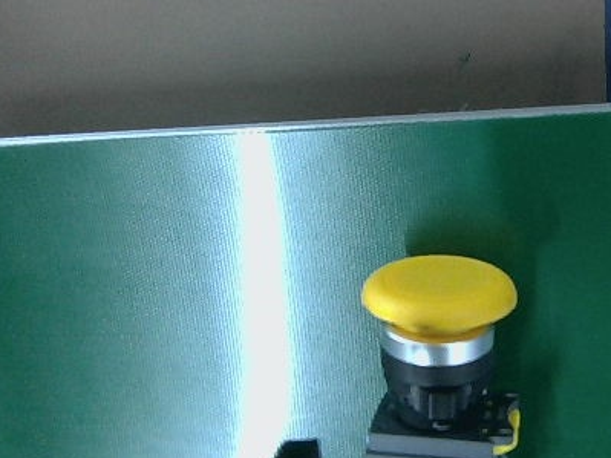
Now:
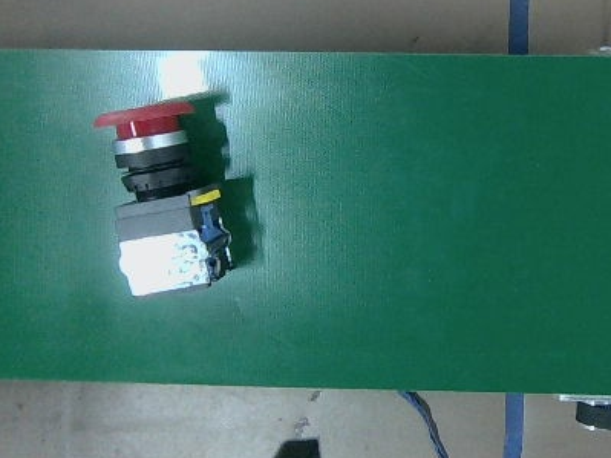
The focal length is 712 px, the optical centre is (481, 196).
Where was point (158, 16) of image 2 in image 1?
[102, 53]
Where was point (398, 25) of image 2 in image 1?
[440, 39]
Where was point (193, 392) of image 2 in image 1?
out of view
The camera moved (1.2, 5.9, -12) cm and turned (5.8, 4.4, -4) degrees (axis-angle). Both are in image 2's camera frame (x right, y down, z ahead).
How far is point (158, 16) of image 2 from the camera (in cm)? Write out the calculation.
Same point in image 1: (102, 53)
Lens distortion: small
With the camera's turn undone = (102, 53) rotated by (-5.8, -4.4, 4) degrees = (45, 93)
Shift in x = 45 - 158 = -113 px
Pixels from centre = 45 - 481 = -436 px
Depth = (focal length · move right - pixels from centre · move ahead) / shift = (712 · 1.2 - (-436) · (-12)) / (-113) = (854.4 - 5232) / (-113) = -4377.6 / (-113) = 38.7 cm
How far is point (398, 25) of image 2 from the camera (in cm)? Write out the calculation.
Same point in image 1: (440, 39)
Lens distortion: small
With the camera's turn undone = (440, 39) rotated by (-5.8, -4.4, 4) degrees = (394, 108)
Shift in y = 108 - 25 = 83 px
Pixels from centre = 108 - 196 = -88 px
Depth = (focal length · move down - pixels from centre · move ahead) / shift = (712 · 5.9 - (-88) · (-12)) / 83 = (4200.8 - 1056) / 83 = 3144.8 / 83 = 37.9 cm
